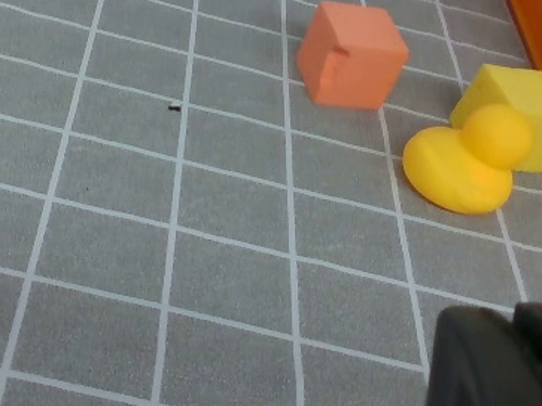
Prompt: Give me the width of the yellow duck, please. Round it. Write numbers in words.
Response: Five centimetres.

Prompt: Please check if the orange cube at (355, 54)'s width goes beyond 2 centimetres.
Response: Yes.

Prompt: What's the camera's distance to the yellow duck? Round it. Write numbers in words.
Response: Forty centimetres.

